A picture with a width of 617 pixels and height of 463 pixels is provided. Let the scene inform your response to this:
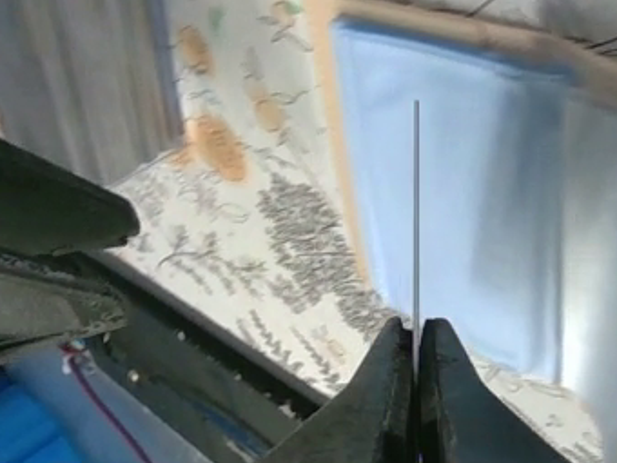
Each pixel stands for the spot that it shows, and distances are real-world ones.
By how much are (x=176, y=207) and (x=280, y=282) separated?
0.223 feet

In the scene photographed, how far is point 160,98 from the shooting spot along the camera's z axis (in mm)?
303

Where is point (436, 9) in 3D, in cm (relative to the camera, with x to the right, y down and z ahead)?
(3.1, -5.3, 18.8)

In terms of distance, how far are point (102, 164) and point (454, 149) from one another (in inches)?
6.04

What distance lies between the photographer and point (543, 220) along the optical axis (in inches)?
7.18

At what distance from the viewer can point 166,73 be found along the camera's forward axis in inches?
11.82

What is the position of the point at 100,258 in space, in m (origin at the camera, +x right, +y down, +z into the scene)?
(-0.121, 0.016, 0.489)

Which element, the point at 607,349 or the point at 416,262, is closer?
the point at 607,349

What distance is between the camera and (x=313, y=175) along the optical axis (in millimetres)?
266

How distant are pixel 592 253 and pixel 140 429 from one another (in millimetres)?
510

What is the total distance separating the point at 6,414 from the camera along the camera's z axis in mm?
886

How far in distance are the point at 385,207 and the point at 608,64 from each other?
83mm

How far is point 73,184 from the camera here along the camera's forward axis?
0.736ft

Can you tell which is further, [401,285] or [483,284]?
[401,285]

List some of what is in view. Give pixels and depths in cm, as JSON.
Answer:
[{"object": "tray", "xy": [62, 28], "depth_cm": 26.1}]

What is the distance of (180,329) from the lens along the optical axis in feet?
1.477

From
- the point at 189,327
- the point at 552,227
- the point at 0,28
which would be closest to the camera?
the point at 552,227

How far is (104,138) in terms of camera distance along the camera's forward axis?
29.3 cm
